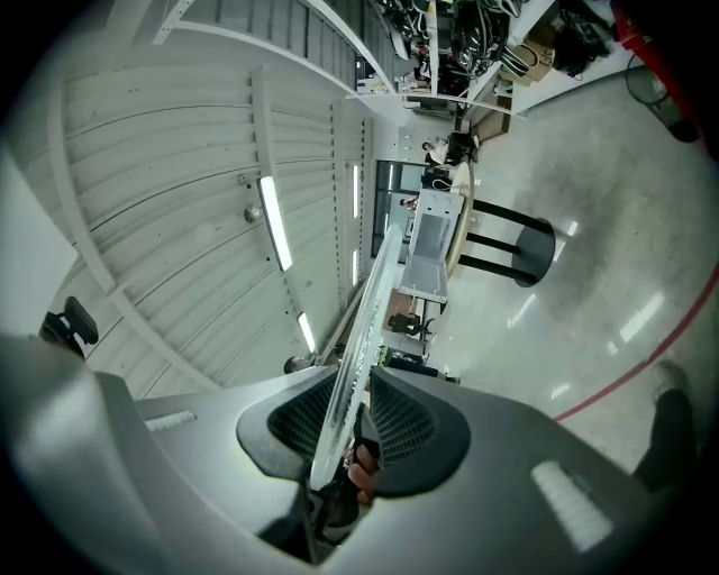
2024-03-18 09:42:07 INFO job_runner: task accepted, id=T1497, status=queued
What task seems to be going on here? Holding a clear, flat object in a gripper
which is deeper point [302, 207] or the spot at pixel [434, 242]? point [302, 207]
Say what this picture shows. A wide-angle, sideways view of a workshop shows a gripper with dark ribbed fingers holding a thin, clear object.
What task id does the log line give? The task id in the log line is T1497.
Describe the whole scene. The view is a sideways fisheye image of a large indoor workspace with a pale ribbed ceiling, long bright lights and a shiny grey floor with a red line. A gripper in the foreground holds a clear, thin object, and beyond it is a round-based table with an open grey case on it. Shelves full of cables and equipment stand along one side, and a few people are in the background.
